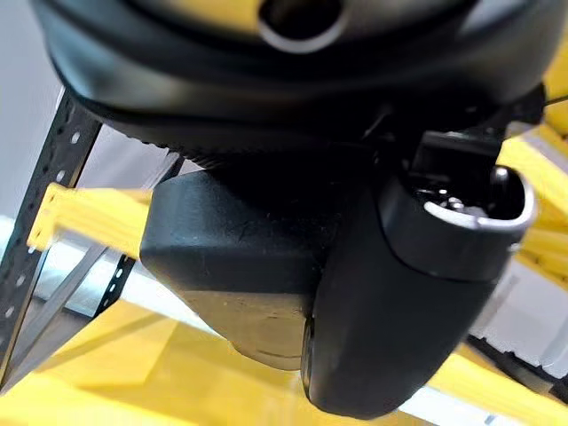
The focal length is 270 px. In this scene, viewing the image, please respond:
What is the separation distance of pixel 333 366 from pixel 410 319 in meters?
0.032

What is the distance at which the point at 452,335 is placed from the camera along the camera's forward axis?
6.6 cm

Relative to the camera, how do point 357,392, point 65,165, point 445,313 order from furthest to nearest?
point 65,165, point 357,392, point 445,313

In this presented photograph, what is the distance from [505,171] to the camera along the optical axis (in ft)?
0.194

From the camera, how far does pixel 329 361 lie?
8.3 cm

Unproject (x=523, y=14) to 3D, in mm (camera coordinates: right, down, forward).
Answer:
(36, -33, 41)

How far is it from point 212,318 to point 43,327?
2.049 ft

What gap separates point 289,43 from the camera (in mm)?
44

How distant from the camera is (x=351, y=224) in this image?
0.066m

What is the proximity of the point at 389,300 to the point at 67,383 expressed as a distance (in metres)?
0.732

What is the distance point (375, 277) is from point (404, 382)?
0.127 ft

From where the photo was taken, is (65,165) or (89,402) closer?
(65,165)

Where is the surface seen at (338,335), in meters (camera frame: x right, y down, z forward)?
(0.012, 0.031, 0.075)

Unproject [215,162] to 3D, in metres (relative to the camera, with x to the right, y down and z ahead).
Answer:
(-0.022, -0.016, 0.073)

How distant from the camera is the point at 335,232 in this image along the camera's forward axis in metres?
0.072

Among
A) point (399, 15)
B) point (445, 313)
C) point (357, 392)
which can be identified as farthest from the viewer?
point (357, 392)

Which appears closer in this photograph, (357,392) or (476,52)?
(476,52)

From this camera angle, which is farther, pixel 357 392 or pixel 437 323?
pixel 357 392

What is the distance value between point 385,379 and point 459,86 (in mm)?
77

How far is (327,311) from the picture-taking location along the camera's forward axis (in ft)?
0.249

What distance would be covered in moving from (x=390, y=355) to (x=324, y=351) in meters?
0.020

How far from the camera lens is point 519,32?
1.69 inches

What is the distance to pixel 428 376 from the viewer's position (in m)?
0.075
